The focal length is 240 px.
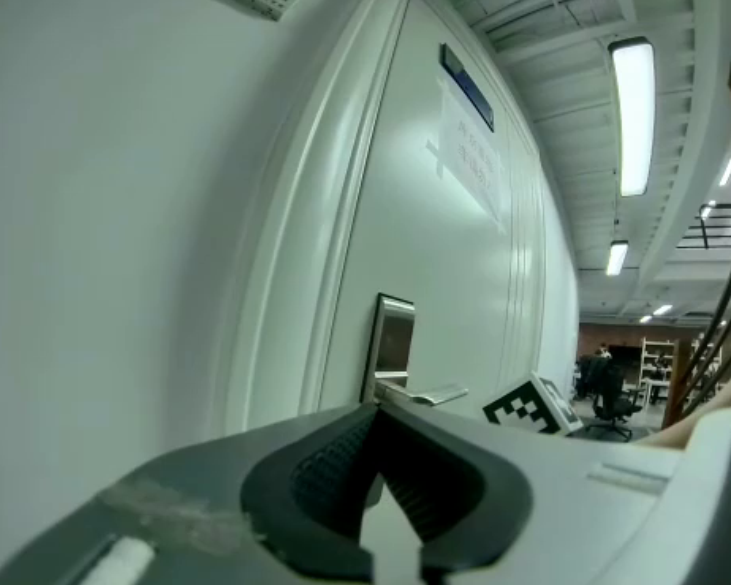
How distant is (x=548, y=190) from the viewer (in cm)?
113.4

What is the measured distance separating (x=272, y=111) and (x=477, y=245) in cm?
45.3

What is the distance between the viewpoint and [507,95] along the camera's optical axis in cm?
68.4

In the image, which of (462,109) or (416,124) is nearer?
(416,124)

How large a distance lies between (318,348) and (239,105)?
10.43 inches

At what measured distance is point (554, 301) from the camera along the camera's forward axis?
1.17 metres

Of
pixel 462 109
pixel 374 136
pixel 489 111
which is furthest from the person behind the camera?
pixel 489 111

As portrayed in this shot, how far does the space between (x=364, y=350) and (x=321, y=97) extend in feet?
0.99

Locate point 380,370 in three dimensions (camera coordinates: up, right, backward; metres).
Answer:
(-0.102, 0.019, -0.304)

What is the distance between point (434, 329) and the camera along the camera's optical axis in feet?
1.29

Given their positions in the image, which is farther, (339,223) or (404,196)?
(404,196)

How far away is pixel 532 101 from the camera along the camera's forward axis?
974 mm

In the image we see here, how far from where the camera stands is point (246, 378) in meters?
0.18

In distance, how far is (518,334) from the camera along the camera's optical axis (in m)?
0.69

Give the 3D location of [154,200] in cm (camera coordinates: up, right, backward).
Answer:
(7.2, -17.1, -14.7)

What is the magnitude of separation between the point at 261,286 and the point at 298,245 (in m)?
0.06

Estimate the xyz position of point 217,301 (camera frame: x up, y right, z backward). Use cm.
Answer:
(-0.9, -12.6, -18.6)

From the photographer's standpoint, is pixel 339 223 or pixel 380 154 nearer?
pixel 339 223

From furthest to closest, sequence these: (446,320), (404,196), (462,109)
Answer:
1. (462,109)
2. (446,320)
3. (404,196)

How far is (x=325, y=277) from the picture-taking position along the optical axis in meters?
0.25

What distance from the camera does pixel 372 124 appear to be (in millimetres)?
292

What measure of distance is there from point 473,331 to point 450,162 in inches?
14.00

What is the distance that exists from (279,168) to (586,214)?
2.60 meters
